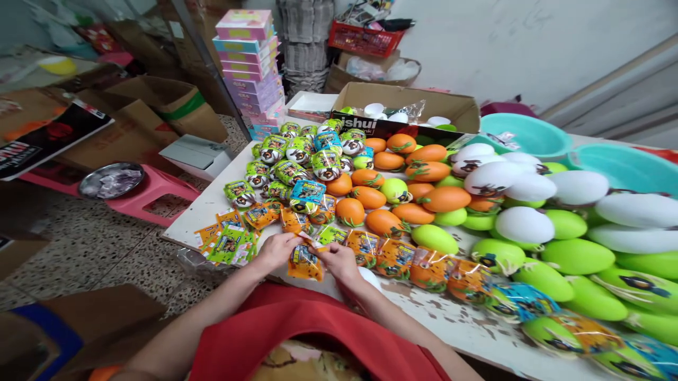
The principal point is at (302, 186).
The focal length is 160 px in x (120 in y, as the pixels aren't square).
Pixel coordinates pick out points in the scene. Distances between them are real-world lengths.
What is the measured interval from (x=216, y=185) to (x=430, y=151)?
32.07 inches

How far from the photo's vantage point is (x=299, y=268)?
349 mm

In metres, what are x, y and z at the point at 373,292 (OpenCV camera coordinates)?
(0.121, 0.239, 0.280)

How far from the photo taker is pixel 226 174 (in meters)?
0.71

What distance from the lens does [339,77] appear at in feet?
4.32

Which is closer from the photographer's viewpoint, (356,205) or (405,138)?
(356,205)

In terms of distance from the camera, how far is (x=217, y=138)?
171.0cm

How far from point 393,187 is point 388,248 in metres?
0.26

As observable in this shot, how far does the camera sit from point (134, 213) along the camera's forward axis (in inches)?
36.16

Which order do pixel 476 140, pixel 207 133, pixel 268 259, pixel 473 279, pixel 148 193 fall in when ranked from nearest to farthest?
pixel 268 259, pixel 473 279, pixel 476 140, pixel 148 193, pixel 207 133

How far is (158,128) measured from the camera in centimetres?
118.0

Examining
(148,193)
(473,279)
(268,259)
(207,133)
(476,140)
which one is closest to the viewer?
(268,259)

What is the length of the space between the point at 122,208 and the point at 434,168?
144.8 cm

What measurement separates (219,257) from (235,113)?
0.68 m

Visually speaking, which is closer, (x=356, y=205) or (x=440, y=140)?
(x=356, y=205)

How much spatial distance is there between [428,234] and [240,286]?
521mm

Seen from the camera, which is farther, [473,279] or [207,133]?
[207,133]

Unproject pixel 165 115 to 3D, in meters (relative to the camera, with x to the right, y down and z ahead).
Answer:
(-0.969, -0.677, 1.160)

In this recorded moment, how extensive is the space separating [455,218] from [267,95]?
804 millimetres

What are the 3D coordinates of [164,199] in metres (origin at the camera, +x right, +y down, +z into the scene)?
(-1.223, 0.135, 1.454)

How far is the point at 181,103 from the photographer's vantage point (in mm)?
1158

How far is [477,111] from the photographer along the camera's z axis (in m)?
0.64

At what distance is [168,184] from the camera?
1.00 metres
